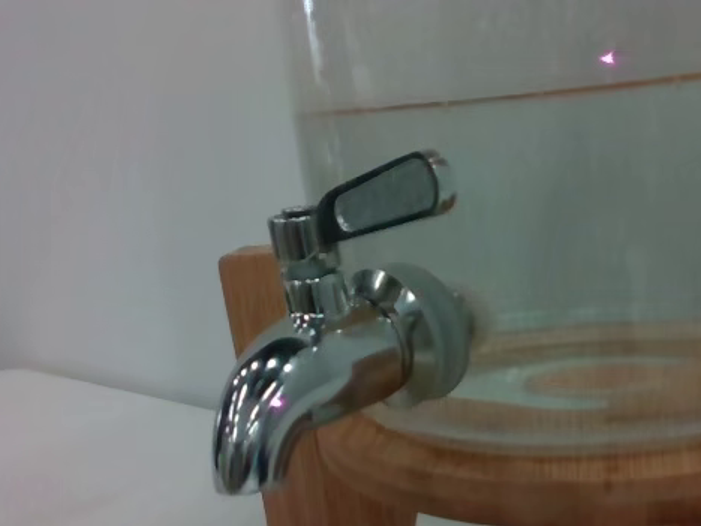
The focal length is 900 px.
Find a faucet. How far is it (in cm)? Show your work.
Pixel: (376, 336)
Edge pixels: (280, 213), (368, 405)
Size in pixels = √((368 - 280)² + (405 - 213)²) = 211 px
True size ≈ 4.4 cm
Distance = focal length · true size / size in pixels = 900 · 4.4 / 211 = 18.8 cm
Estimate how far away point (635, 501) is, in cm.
19.3
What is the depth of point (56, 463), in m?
0.519
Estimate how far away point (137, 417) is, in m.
0.585
